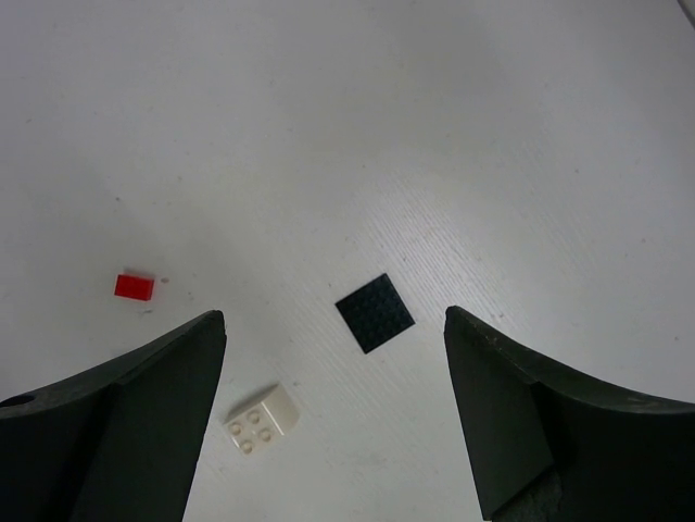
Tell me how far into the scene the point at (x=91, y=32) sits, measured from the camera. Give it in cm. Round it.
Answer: 32 centimetres
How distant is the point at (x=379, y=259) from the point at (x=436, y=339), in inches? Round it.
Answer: 3 inches
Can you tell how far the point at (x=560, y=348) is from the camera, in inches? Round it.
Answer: 14 inches
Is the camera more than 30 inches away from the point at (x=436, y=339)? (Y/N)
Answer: N
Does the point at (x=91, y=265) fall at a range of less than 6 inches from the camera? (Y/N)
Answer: N
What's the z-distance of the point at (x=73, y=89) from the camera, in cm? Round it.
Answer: 32 centimetres
